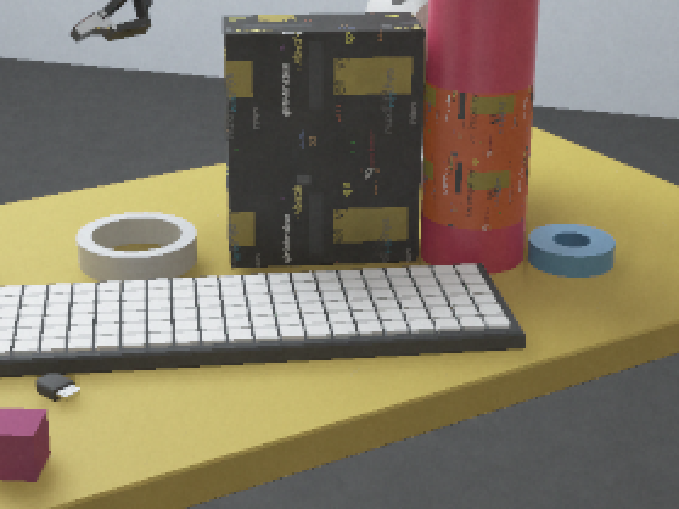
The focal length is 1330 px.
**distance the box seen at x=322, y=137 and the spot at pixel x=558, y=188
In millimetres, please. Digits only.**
317

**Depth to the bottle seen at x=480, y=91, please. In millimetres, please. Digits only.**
1045

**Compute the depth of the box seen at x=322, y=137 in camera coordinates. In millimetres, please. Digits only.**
1077

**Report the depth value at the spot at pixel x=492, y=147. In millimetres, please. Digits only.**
1064

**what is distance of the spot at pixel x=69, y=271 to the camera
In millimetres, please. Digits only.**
1105

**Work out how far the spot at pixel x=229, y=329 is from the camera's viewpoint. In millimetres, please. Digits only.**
970

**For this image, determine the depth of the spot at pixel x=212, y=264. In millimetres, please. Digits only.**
1122

